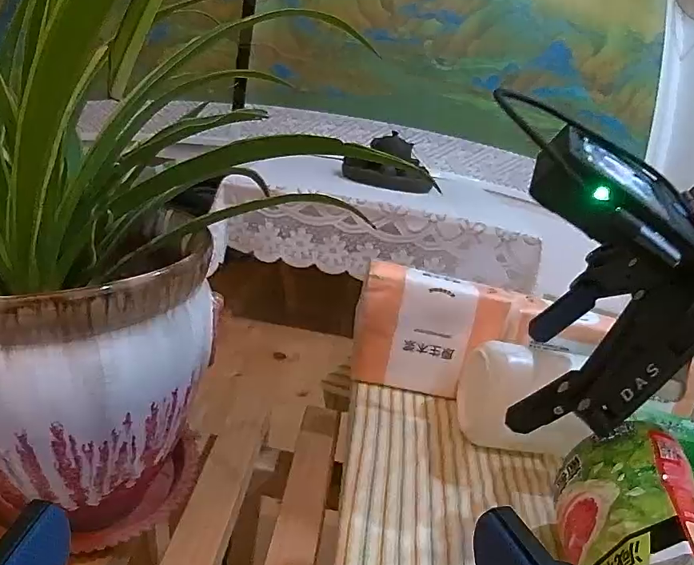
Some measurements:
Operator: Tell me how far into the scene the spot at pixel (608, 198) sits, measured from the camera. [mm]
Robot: Around 187 millimeters.
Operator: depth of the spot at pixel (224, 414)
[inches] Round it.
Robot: Around 13 inches.
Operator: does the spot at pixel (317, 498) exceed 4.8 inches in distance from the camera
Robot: yep
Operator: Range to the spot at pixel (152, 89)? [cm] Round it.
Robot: Maybe 20 centimeters.
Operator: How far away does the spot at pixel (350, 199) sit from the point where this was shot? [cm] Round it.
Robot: It's about 103 centimeters away.
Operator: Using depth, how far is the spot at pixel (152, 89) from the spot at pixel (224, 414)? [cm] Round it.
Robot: Looks like 23 centimeters.
